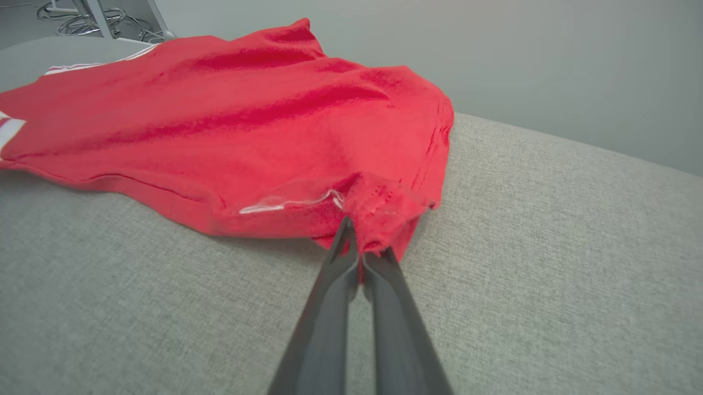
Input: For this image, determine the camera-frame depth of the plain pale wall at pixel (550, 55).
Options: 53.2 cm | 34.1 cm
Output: 34.1 cm
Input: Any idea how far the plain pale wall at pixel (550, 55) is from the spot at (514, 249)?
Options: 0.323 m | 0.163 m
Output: 0.323 m
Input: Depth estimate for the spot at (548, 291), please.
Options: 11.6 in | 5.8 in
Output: 5.8 in
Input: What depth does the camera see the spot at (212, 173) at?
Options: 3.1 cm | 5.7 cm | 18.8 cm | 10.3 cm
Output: 18.8 cm
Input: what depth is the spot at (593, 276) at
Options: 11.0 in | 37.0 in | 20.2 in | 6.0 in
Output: 6.0 in
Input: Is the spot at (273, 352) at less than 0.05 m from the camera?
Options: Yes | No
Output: No
